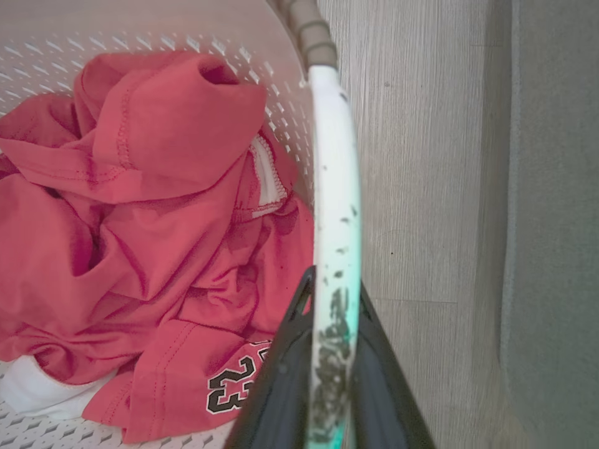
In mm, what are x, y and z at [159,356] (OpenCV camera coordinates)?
(-77, 73, 176)

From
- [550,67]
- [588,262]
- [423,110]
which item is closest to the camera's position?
[588,262]

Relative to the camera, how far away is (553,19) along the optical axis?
159 mm

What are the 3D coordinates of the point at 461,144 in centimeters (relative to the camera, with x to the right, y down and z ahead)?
(20.1, -9.9, 36.5)

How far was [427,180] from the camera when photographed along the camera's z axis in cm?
37.3

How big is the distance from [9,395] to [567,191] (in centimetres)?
33.7

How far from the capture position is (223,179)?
173 mm

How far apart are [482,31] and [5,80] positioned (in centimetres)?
46.6

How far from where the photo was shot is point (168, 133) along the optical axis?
141 mm

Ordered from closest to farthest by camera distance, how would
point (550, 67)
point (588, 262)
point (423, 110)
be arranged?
1. point (588, 262)
2. point (550, 67)
3. point (423, 110)

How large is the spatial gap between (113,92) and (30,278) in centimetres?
11.5

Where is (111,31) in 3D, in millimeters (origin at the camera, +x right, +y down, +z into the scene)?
(-90, -93, 153)

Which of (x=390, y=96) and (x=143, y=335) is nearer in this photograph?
(x=143, y=335)

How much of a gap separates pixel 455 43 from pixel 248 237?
376mm

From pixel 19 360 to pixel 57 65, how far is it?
6.76 inches

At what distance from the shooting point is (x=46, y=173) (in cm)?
18.1

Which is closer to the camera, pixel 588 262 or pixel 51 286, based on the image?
pixel 588 262

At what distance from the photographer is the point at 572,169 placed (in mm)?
147

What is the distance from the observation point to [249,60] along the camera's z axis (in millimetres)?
145

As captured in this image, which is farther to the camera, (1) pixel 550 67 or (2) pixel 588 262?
(1) pixel 550 67

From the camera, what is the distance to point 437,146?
372 millimetres

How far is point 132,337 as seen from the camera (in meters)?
0.194

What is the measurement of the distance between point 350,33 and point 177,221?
1.166 ft
